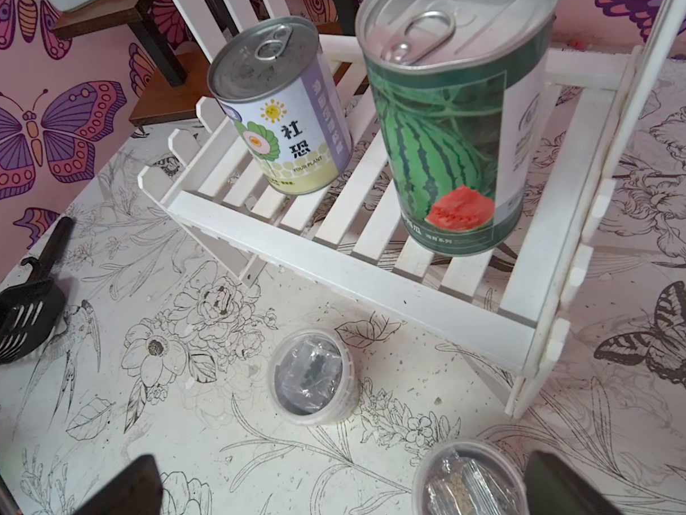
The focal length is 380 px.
Q: Operator question: is the can at x=269, y=77 to the gripper's left in this view? Reply YES or NO.
A: YES
Q: how far do the fingers have to go forward to get to the can at x=269, y=77
A: 18.6 cm
Q: Teleop check: in the wrist view, should I jog up or down to line up with the can at x=269, y=77, and how far?
A: 7.8 cm up
